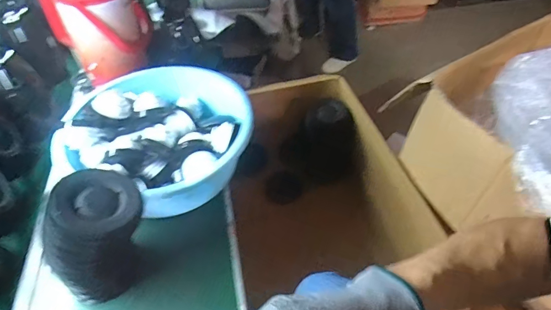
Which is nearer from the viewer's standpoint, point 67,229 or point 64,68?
point 67,229

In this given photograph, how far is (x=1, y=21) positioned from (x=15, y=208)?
0.50m

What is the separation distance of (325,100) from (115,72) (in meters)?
0.60

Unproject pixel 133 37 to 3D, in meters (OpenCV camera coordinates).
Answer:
(-0.337, -0.280, 0.888)

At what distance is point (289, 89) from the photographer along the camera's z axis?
1.15m

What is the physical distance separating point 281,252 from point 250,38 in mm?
923

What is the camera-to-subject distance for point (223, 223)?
72.8cm

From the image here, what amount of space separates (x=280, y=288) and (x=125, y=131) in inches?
33.97

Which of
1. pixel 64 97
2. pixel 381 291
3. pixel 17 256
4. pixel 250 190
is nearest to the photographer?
pixel 381 291

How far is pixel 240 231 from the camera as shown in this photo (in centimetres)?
130.6

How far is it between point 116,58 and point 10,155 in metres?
0.31

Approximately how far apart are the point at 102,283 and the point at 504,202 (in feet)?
2.36

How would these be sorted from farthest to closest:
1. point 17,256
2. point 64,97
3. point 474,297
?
1. point 64,97
2. point 17,256
3. point 474,297

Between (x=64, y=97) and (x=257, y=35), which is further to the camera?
(x=257, y=35)

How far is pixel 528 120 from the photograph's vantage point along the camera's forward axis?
0.66 meters

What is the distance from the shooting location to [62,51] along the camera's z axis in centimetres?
107.2

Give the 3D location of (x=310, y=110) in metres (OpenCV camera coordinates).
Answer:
(0.111, -0.143, 1.203)

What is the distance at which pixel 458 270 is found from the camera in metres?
0.31

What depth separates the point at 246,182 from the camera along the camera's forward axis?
1272 millimetres

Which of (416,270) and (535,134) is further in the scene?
(535,134)

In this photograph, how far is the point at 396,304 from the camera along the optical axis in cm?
28.0

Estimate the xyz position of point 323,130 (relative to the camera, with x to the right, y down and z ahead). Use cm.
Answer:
(16.1, -8.3, 125.4)

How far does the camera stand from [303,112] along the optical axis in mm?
1213
